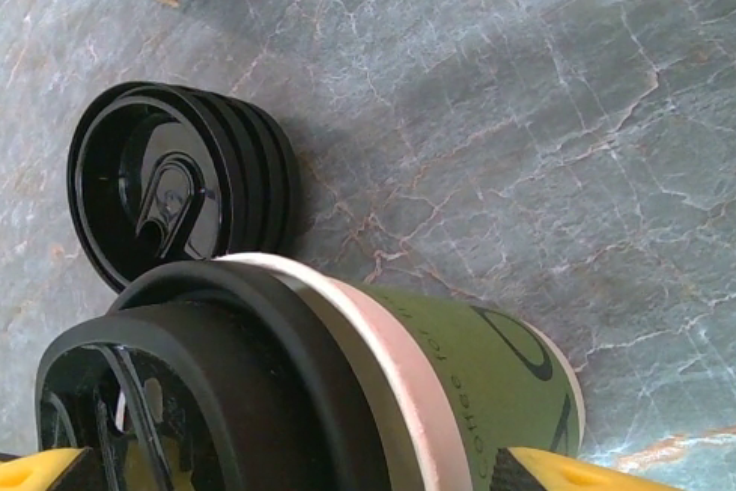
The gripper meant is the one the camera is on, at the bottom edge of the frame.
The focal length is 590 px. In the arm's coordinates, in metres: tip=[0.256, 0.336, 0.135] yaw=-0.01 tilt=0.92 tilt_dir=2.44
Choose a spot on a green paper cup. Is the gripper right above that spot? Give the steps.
Green paper cup: at (461, 380)
Where the gripper would land: (294, 475)
Offset right in the image ≈ 0.011 m
Offset up in the image ≈ 0.012 m
Image right, in the arm's axes = (cos(yaw), sin(yaw)) = (cos(-0.01), sin(-0.01)) = (1.000, -0.010)
Image up, in the arm's axes = (-sin(yaw), cos(yaw)) = (0.010, 1.000)
Move = offset right × image right + offset up × image up = 0.011 × (1.000, -0.010) + 0.012 × (0.010, 1.000) = (0.011, 0.012) m
Goal = tip + move = (0.256, 0.336) + (0.011, 0.012) = (0.267, 0.348) m
Length of the move = √(0.011² + 0.012²) = 0.016 m
Lined up (within 0.02 m)? 0.016 < 0.02, so yes
